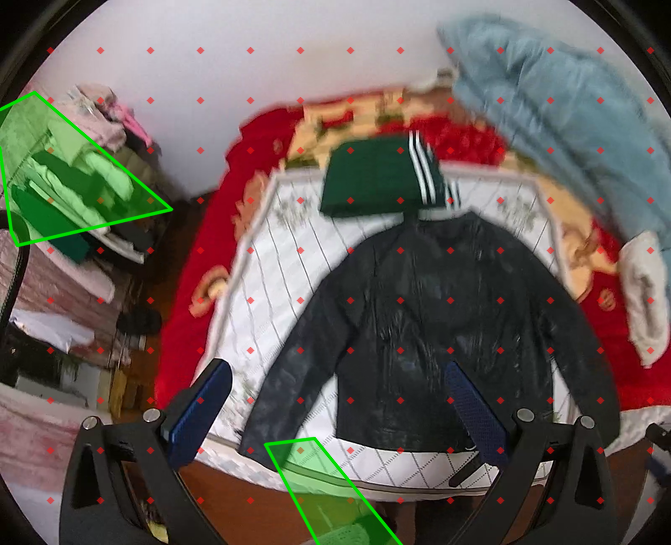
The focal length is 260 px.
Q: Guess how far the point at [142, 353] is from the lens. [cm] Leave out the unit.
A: 128.3
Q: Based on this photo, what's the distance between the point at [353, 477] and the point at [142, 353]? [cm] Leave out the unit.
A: 162.1
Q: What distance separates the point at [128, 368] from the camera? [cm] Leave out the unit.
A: 116.6
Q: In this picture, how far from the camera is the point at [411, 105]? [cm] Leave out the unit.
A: 92.5
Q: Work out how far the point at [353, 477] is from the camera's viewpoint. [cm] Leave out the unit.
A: 36.2
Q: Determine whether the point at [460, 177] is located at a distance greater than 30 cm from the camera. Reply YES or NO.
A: YES
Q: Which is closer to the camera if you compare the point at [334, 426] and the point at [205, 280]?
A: point at [334, 426]
